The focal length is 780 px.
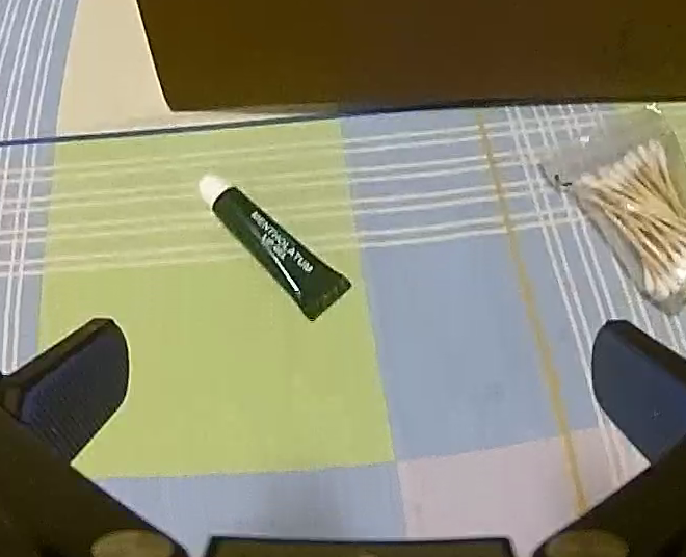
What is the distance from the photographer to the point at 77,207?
0.357m

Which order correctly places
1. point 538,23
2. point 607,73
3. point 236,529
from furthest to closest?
point 607,73, point 538,23, point 236,529

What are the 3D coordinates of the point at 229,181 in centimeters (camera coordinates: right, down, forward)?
(-5.4, -4.6, 36.5)

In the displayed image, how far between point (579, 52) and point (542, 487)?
20.0 centimetres

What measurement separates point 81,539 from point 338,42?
0.298 meters

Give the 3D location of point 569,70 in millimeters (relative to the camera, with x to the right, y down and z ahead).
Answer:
(111, -100, 358)

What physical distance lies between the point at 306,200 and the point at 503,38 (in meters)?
0.118

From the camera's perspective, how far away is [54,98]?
38.4 cm

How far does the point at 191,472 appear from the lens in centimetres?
30.4

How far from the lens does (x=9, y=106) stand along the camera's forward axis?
0.381 meters

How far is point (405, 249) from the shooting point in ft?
1.145

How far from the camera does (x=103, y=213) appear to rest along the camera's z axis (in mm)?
356

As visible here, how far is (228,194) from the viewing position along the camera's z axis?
13.59 inches

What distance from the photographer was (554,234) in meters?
0.352

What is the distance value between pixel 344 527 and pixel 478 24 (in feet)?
0.725

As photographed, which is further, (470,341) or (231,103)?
(231,103)

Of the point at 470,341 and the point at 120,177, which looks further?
the point at 120,177

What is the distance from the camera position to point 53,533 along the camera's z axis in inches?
2.67

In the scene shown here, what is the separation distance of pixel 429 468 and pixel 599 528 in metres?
0.243

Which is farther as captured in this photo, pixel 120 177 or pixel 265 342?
pixel 120 177

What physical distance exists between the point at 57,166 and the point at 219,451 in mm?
166

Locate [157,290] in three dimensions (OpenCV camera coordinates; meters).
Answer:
(-0.082, 0.007, 0.339)

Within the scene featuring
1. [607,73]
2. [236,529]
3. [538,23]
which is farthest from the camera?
[607,73]
